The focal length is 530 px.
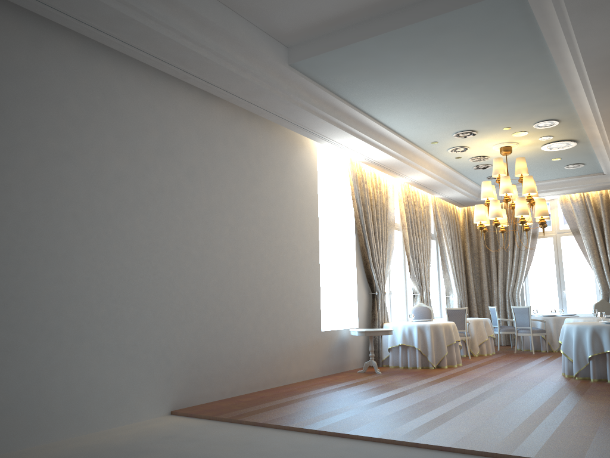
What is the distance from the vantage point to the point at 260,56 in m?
6.55

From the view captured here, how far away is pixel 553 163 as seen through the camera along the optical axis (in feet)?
39.8

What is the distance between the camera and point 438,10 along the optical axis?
19.0 feet

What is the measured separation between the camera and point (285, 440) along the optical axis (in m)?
4.94

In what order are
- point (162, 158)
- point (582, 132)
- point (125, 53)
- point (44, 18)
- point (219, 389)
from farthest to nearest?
point (582, 132), point (219, 389), point (162, 158), point (125, 53), point (44, 18)

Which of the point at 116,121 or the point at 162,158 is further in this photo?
the point at 162,158

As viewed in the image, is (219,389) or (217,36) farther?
(219,389)

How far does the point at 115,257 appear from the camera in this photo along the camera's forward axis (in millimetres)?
5849

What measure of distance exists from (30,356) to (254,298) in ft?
11.1

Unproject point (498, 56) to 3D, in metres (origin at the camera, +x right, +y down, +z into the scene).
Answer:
(2.49, -2.21, 6.80)

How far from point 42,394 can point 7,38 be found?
11.2 ft

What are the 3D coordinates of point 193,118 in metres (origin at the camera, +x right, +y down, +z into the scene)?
(-1.50, -1.48, 7.09)

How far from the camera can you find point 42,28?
539 centimetres

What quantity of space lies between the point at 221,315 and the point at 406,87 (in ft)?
13.7

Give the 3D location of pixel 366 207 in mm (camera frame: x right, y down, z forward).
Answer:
(1250, -445, 10817)

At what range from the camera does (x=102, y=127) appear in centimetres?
588

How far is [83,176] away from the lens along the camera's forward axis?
5.61m

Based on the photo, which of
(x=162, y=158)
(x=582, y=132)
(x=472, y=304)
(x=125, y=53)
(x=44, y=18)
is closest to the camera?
(x=44, y=18)

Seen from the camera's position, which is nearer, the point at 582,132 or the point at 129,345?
the point at 129,345

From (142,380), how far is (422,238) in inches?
345

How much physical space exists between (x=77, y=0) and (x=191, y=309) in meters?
3.69

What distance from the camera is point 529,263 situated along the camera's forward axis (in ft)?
48.7

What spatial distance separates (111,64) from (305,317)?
4.90 meters
